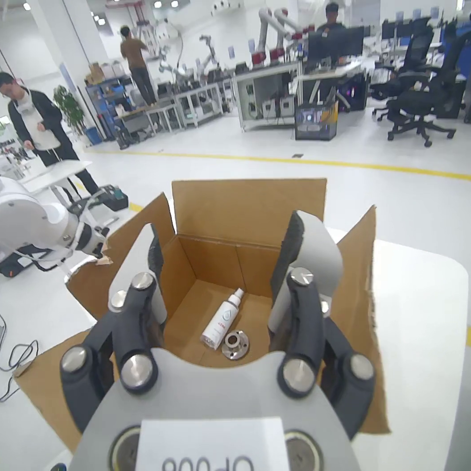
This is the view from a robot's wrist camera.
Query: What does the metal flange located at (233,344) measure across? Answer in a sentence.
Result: The real width of the metal flange located at (233,344) is roughly 5.5 centimeters.
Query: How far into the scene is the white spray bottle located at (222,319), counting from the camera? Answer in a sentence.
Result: The depth of the white spray bottle located at (222,319) is 43.3 centimeters.
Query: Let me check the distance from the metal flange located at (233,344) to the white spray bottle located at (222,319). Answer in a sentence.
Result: The distance separating the metal flange located at (233,344) and the white spray bottle located at (222,319) is roughly 5.3 centimeters.
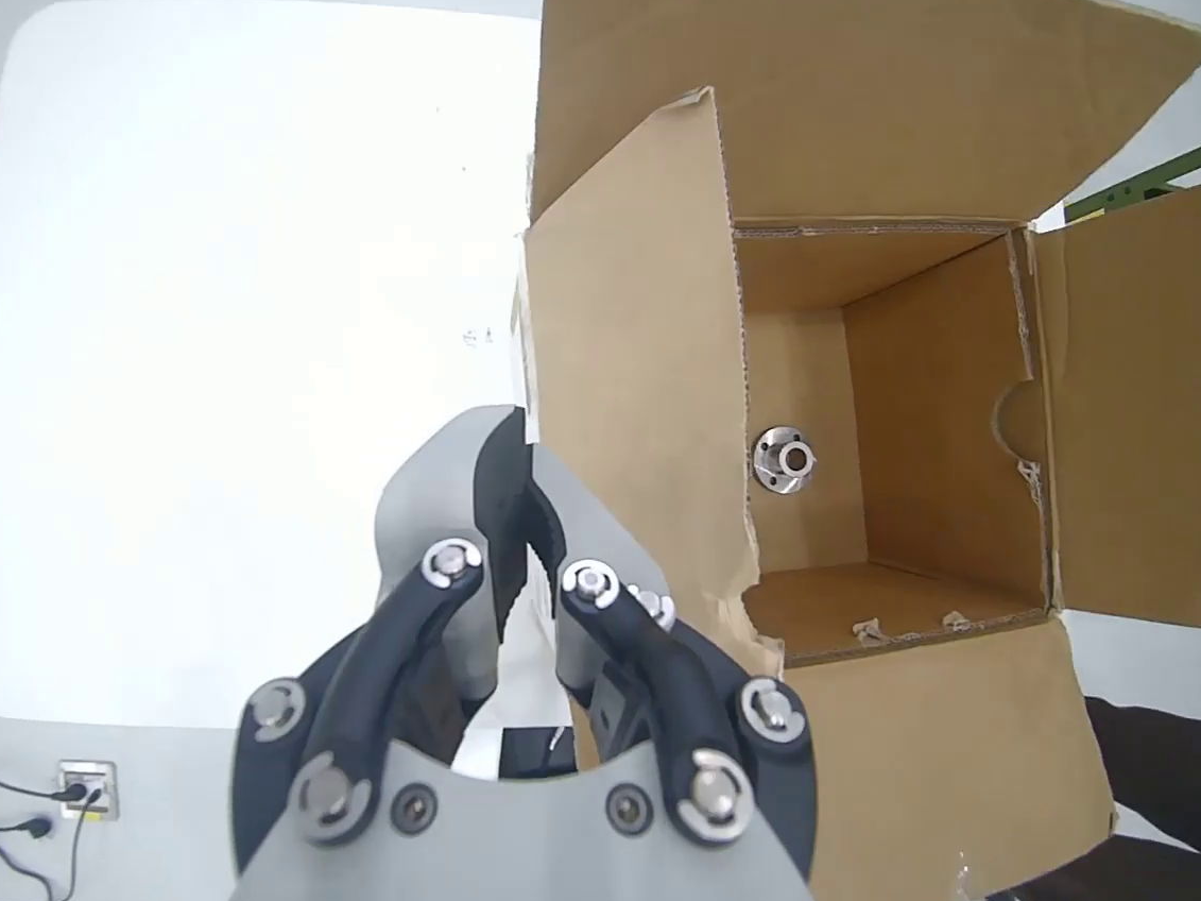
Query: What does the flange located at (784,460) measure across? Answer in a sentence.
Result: The real width of the flange located at (784,460) is roughly 5.4 centimeters.
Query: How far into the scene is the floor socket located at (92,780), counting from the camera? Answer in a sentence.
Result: The depth of the floor socket located at (92,780) is 89.2 centimeters.
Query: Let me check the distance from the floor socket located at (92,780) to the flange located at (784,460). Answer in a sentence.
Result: The distance separating the floor socket located at (92,780) and the flange located at (784,460) is roughly 129.7 centimeters.
